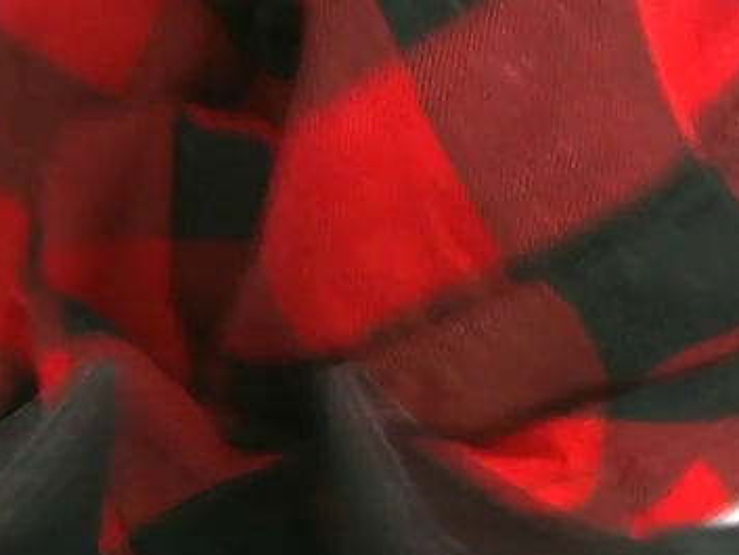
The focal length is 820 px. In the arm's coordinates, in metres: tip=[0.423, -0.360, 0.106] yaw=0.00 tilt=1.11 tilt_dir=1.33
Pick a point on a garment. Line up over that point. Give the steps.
Garment: at (359, 68)
Going straight down, the gripper lands at: (108, 395)
Gap right in the image ≈ 0.014 m
Gap up in the image ≈ 0.052 m
Image right, in the arm's axes = (cos(yaw), sin(yaw)) = (cos(0.00), sin(0.00)) = (1.000, 0.000)
Image up, in the arm's axes = (-sin(yaw), cos(yaw)) = (0.000, 1.000)
Move = gap right · image right + gap up · image up = 0.014 · (1.000, 0.000) + 0.052 · (0.000, 1.000) = (0.014, 0.052) m
New position = tip + move = (0.423, -0.360) + (0.014, 0.052) = (0.437, -0.308) m
Length of the move = √(0.014² + 0.052²) = 0.054 m
Lined up already (within 0.02 m)? 0.054 ≥ 0.02, so no
